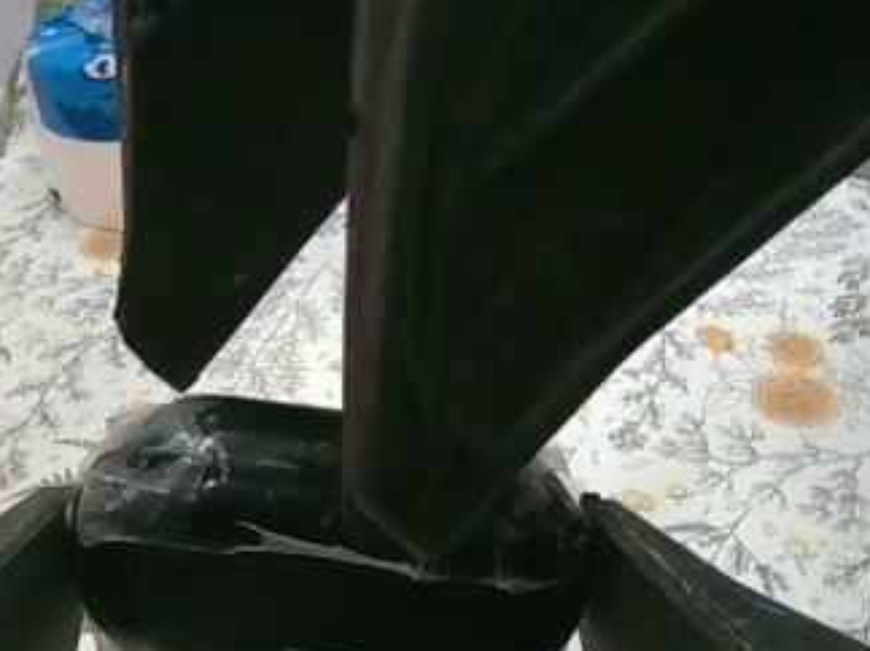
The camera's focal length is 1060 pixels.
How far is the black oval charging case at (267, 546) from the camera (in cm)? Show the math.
True size ~ 6.2 cm
Edge pixels: (77, 525), (583, 582)
Apparent size = sqrt((583 - 77)**2 + (582 - 525)**2) = 509 px
Depth = focal length * true size / apparent size = 1060 * 6.2 / 509 = 12.9 cm
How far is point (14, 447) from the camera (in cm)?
52.3
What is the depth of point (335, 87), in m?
0.18
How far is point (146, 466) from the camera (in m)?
0.13
